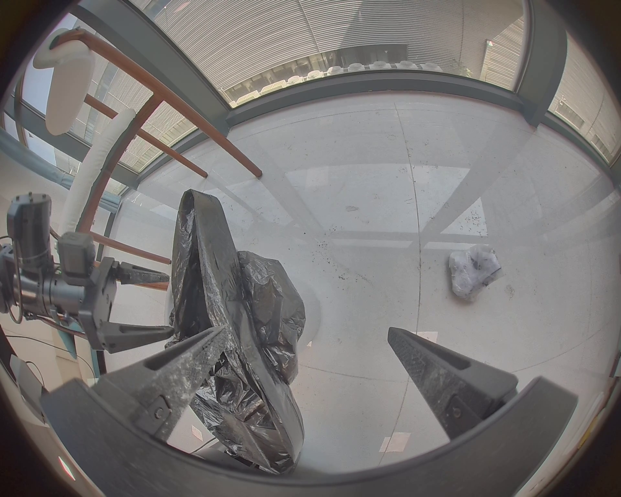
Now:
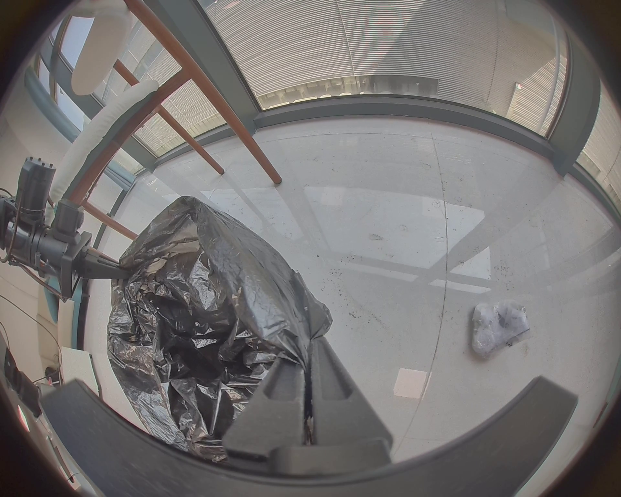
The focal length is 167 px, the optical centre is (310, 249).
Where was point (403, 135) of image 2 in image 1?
[368, 110]
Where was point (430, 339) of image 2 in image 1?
[413, 288]
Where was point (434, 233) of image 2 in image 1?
[404, 196]
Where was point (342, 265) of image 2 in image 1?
[326, 237]
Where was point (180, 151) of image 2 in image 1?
[159, 163]
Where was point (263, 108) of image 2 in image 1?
[232, 105]
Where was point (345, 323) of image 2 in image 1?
[336, 286]
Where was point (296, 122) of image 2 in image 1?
[267, 114]
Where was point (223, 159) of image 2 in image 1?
[203, 162]
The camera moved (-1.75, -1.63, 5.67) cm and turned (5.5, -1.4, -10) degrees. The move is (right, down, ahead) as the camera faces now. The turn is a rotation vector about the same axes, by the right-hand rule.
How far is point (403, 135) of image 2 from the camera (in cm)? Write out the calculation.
Same point in image 1: (368, 110)
Lens distortion: too large to triangulate
Depth by eye ≈ 46.4 cm
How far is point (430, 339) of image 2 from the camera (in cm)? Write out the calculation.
Same point in image 1: (413, 288)
Lens distortion: too large to triangulate
Depth by eye ≈ 24.9 cm
